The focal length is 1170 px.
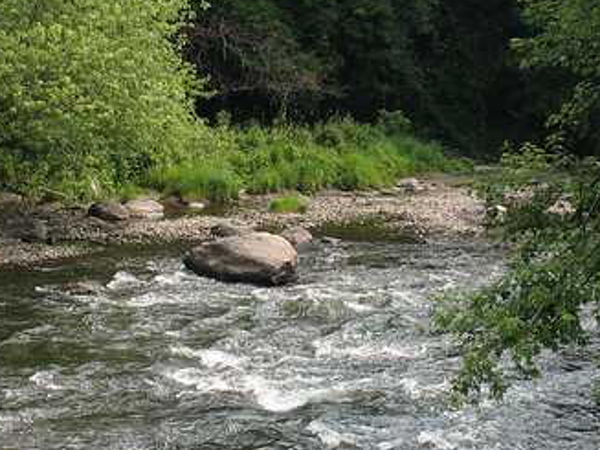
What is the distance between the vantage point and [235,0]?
1519 inches

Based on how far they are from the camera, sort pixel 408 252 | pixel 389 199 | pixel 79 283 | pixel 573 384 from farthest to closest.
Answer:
pixel 389 199 → pixel 408 252 → pixel 79 283 → pixel 573 384

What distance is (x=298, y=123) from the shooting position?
38.0 m

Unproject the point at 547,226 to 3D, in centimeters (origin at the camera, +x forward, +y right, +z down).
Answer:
(1066, 214, 3)

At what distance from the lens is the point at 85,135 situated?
2256cm

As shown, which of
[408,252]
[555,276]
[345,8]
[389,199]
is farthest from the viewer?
[345,8]

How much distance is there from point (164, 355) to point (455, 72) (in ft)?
110

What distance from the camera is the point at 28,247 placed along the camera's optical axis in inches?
877

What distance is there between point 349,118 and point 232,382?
85.2 ft

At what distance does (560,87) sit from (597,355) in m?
30.6

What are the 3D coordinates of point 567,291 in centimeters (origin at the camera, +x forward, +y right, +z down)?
(978, 213, 54)

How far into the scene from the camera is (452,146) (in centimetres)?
4383

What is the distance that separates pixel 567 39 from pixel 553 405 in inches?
153

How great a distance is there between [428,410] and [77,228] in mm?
13251

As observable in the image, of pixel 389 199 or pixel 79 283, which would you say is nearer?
pixel 79 283

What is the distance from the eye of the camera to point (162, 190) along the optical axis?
97.9 ft

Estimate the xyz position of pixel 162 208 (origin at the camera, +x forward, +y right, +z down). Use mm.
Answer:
(27762, -3260, -397)

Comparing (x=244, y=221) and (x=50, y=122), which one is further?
(x=244, y=221)

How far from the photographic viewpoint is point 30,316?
652 inches

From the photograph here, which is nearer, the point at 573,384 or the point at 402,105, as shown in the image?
the point at 573,384

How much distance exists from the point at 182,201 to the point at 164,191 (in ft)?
2.08

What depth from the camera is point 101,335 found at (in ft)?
51.3

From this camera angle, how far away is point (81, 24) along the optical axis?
2268 centimetres
